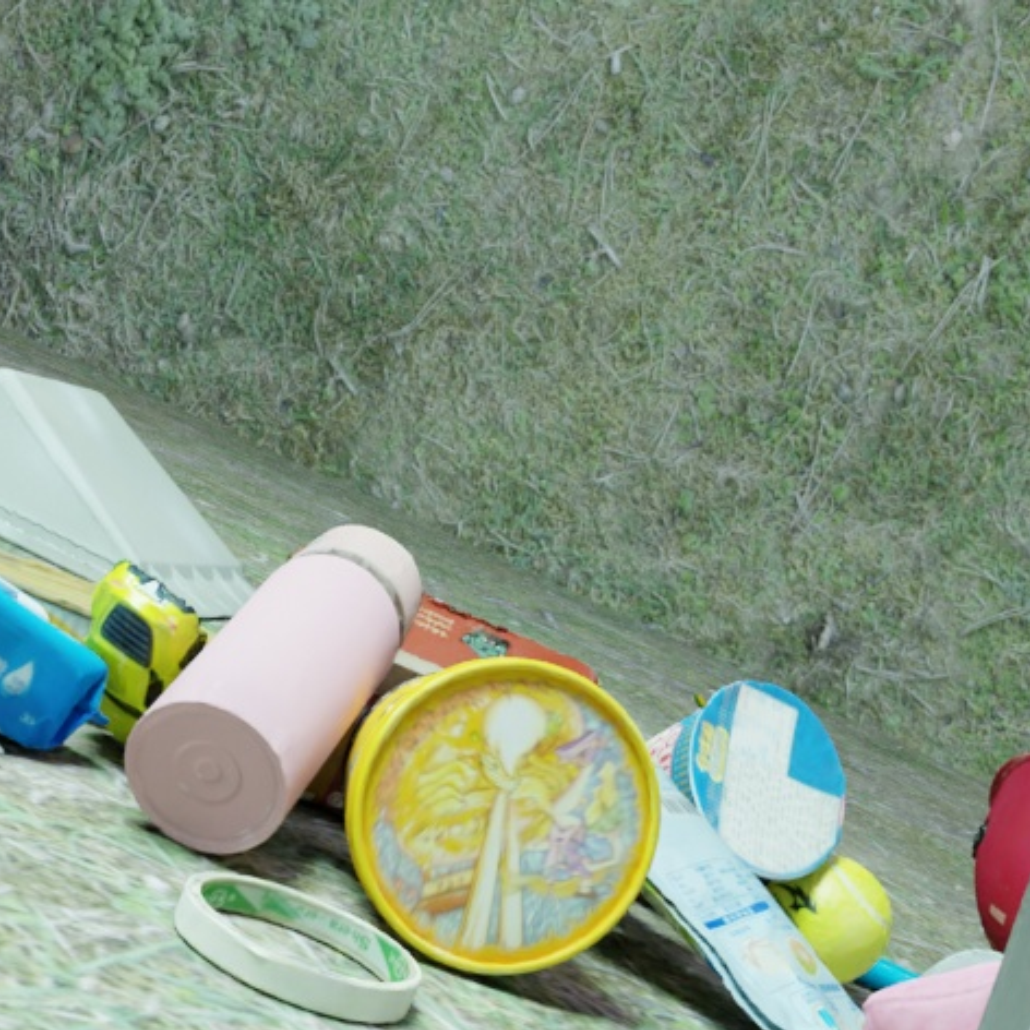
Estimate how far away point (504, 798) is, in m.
0.74
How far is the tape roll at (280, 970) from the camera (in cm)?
67.2
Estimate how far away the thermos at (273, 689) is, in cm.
82.4
